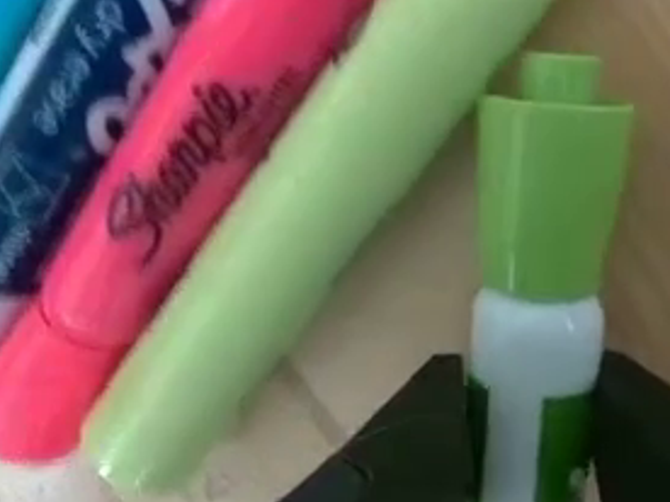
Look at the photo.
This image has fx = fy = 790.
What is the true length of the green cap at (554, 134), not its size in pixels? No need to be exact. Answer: It's about 3 cm long.
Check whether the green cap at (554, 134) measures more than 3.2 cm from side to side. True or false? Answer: False
